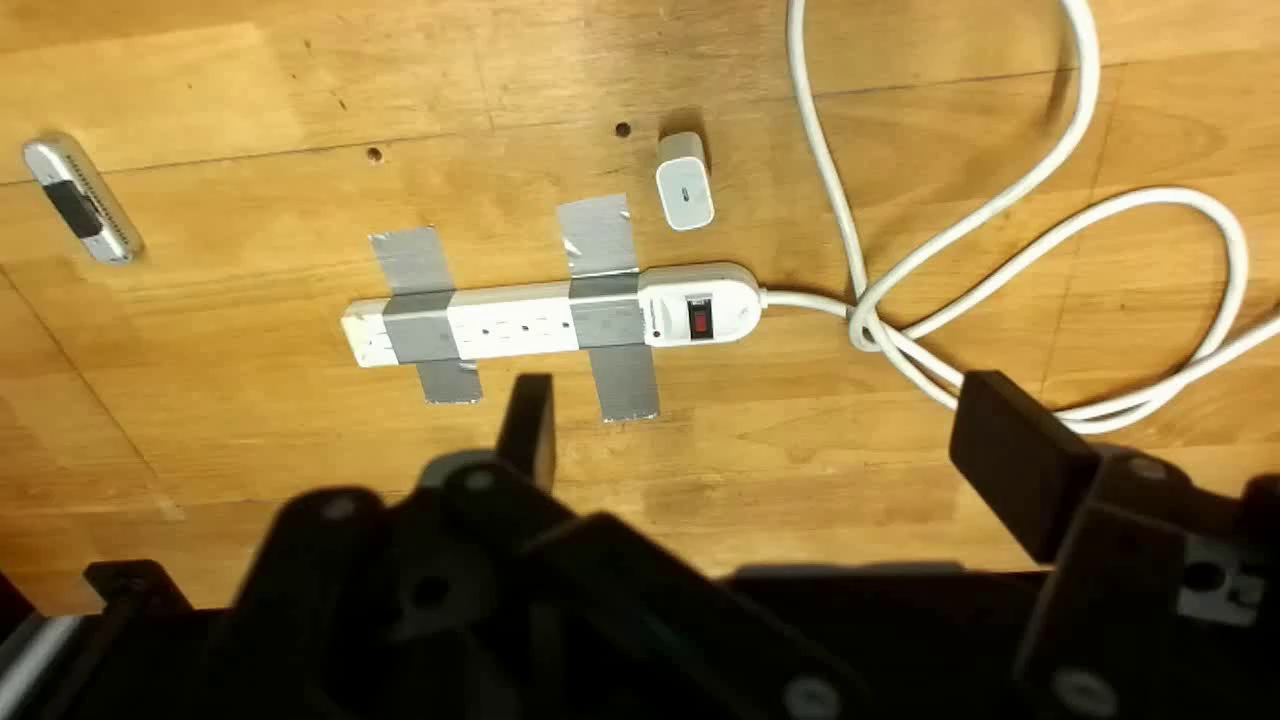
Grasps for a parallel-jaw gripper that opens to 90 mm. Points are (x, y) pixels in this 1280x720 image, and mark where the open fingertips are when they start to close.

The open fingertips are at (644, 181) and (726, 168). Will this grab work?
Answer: Yes

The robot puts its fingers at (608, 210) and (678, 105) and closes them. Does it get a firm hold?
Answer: No

